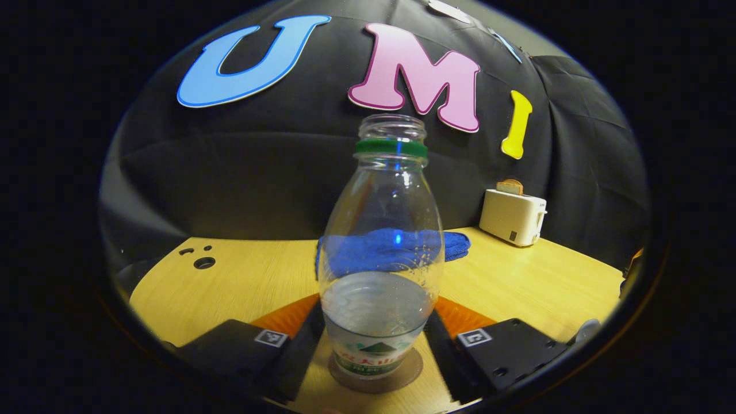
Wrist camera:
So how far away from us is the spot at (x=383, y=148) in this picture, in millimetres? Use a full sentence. In this image, the depth of the spot at (x=383, y=148) is roughly 76 millimetres.
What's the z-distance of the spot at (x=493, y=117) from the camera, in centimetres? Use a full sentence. Measured from the camera, the spot at (x=493, y=117) is 39.5 centimetres away.
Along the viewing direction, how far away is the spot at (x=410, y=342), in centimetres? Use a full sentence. The spot at (x=410, y=342) appears at a camera distance of 8.5 centimetres.
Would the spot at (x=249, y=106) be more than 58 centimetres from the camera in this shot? no
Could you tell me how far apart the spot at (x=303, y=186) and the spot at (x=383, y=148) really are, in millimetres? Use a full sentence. As the crow flies, the spot at (x=303, y=186) to the spot at (x=383, y=148) is 326 millimetres.
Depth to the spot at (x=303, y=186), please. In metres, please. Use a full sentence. In this image, the depth of the spot at (x=303, y=186) is roughly 0.368 metres.
